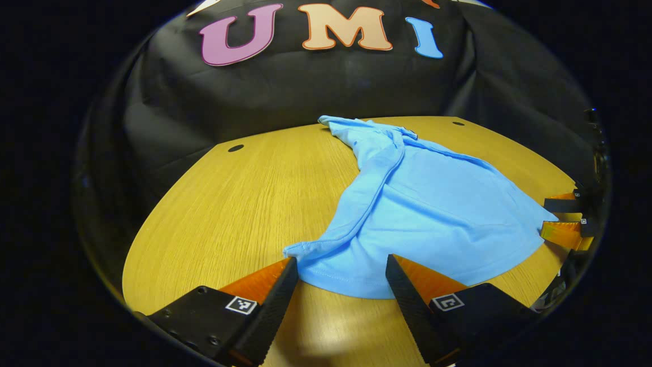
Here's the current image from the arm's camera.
I need to know: is the wooden table at pixel (x=221, y=205) nearer the camera than the surface at (x=224, y=156) is? Reply YES or NO.
YES

Measure how far the surface at (x=338, y=139) and the wooden table at pixel (x=221, y=205) are from each other. [centimetres]
32.4

From the camera, how far is the surface at (x=219, y=257) in centimetres?
16.4

Is the distance from the camera to the light blue shirt at pixel (x=424, y=205) greater than the distance to the surface at (x=406, y=88)? Reply YES or NO.
NO

Depth to the surface at (x=193, y=139), please. [centimetres]
54.7

If I'm looking through this camera, how far away is the surface at (x=463, y=130) in centimetres?
45.4

the depth at the surface at (x=338, y=139) in centimetres?
44.6

